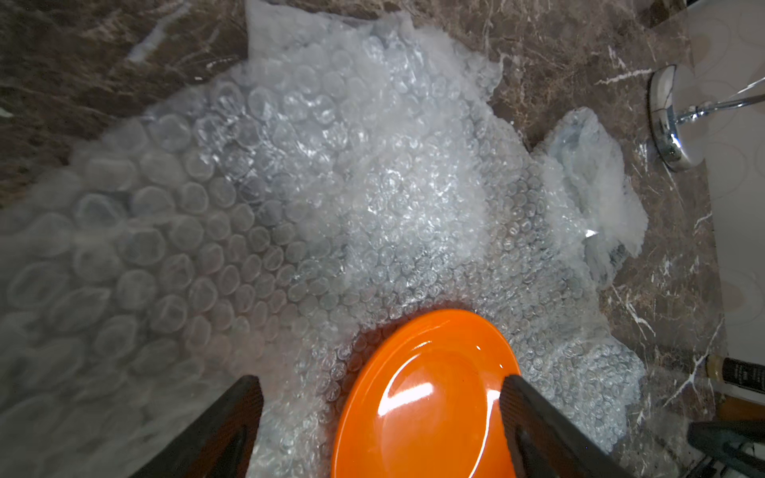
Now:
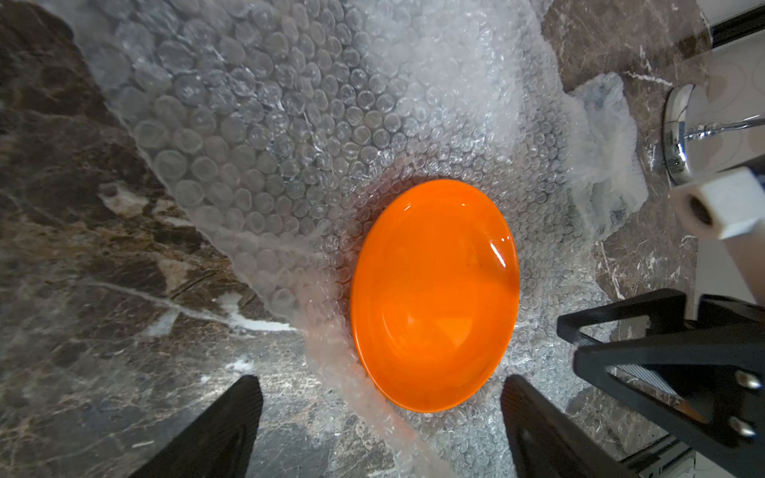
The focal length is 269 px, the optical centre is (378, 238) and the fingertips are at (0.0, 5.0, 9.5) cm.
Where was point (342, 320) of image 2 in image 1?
out of view
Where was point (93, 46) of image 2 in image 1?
out of view
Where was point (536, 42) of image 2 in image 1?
[490, 125]
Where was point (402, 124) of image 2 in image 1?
[340, 299]
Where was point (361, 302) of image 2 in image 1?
out of view
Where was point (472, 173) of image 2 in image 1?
[445, 296]
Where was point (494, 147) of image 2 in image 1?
[462, 266]
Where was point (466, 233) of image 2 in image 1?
[452, 360]
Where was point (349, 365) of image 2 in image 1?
out of view
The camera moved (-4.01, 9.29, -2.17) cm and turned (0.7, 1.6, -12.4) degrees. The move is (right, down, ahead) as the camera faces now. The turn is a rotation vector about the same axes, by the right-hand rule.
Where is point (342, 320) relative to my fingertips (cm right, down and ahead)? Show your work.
Same point in image 1: out of view, so can't triangulate
Depth by eye ≈ 17.1 cm
Right of the camera ≈ -2.3 cm
Down from the camera ≈ 4.9 cm
From the fingertips = (right, down, depth) - fingertips = (-2.3, 4.9, 17.1) - (0.0, 5.0, 9.5) = (-2.3, -0.1, 7.6) cm
Between the fingers? no
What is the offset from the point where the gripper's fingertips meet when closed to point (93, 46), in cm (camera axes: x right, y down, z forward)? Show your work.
Same point in image 1: out of view, so can't triangulate
Depth by eye ≈ 11.3 cm
Right of the camera ≈ -12.1 cm
Down from the camera ≈ -7.6 cm
From the fingertips = (right, down, depth) - fingertips = (-12.1, -7.6, 11.3) - (0.0, 5.0, 9.5) = (-12.1, -12.6, 1.8) cm
Between the fingers? no
